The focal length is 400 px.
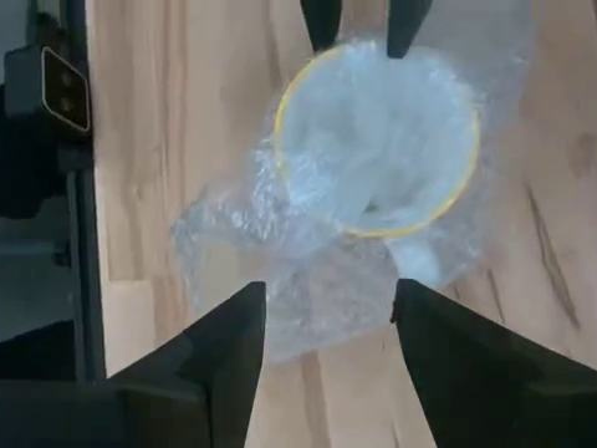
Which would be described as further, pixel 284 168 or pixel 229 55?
pixel 229 55

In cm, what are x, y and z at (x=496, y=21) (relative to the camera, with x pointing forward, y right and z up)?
(29.2, 14.3, 14.5)

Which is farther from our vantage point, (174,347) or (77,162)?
(77,162)

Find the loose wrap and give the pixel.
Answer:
[302,280]

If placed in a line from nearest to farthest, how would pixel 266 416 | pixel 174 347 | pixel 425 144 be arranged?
1. pixel 174 347
2. pixel 425 144
3. pixel 266 416

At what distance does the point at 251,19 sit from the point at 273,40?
2.3 cm

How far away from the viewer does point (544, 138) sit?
277mm

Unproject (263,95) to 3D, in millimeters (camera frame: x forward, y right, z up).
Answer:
(293, -26, 93)

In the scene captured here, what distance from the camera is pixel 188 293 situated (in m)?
0.263

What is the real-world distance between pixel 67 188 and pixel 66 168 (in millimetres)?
15

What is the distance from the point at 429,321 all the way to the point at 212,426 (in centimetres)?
4.9

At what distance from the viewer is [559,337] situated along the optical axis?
253 mm

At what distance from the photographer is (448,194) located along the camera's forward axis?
6.55 inches

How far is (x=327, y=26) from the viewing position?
190 mm

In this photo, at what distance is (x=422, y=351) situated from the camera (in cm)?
8.9

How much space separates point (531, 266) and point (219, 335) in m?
0.251

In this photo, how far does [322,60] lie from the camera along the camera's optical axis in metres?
0.188

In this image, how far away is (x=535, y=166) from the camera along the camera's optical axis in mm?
274
